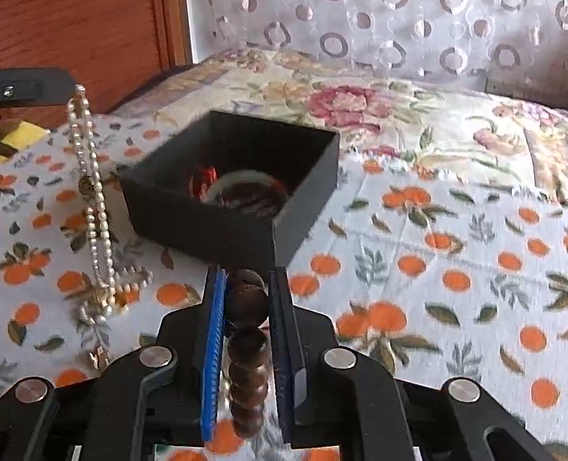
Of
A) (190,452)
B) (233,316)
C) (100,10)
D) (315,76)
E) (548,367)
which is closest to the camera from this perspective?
(233,316)

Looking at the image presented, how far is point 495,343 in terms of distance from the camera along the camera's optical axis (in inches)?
8.82

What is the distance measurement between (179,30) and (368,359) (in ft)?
8.085

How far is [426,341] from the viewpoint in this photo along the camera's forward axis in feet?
0.758

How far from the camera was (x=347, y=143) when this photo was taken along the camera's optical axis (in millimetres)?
989

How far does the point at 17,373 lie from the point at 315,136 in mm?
285

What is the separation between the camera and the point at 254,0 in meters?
1.993

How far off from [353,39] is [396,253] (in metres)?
1.977

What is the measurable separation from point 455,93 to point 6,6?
1357 mm

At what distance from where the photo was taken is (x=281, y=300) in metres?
0.102

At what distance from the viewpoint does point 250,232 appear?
0.245 meters

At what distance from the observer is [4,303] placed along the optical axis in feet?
0.808

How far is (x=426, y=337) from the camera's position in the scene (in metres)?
0.233

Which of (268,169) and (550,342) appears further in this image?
(268,169)

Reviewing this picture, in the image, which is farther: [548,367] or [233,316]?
[548,367]

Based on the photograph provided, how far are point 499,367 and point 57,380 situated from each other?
0.265 meters

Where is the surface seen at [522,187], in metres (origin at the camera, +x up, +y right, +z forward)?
(0.081, 0.546, 0.801)

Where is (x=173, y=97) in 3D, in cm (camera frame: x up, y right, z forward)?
(37.9, -31.6, 107.8)

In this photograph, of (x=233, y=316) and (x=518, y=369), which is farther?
(x=518, y=369)

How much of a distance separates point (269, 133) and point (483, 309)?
8.89 inches

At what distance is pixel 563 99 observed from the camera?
1.654m

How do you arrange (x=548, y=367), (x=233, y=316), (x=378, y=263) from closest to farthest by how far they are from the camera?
(x=233, y=316) < (x=548, y=367) < (x=378, y=263)

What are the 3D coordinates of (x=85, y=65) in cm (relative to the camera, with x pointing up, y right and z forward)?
(47.7, -58.3, 101.2)
